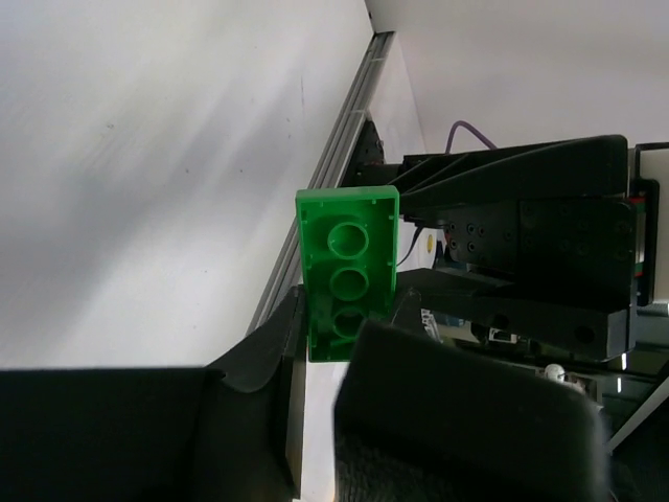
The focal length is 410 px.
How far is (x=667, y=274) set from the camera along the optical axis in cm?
15.9

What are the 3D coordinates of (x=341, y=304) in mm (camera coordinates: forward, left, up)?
(140, -2, -17)

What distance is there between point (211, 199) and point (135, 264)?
82 millimetres

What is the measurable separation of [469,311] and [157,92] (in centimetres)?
23.4

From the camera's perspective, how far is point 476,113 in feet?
2.43

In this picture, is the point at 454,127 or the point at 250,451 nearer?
the point at 250,451

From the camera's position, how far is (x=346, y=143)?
0.51 meters

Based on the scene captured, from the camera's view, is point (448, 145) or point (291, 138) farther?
point (448, 145)

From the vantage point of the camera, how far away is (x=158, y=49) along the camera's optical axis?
264 millimetres

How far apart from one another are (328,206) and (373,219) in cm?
1.5

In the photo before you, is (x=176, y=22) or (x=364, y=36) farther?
(x=364, y=36)

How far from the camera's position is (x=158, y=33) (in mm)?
263

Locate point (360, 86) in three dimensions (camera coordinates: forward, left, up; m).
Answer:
(0.560, -0.035, 0.230)

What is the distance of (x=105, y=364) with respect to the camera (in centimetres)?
24.4

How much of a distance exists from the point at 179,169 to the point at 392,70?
47.2 centimetres

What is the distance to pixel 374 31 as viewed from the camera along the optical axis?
0.64 meters

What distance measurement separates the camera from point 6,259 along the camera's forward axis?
195 mm

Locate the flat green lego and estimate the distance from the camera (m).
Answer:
[349, 260], 0.134 m
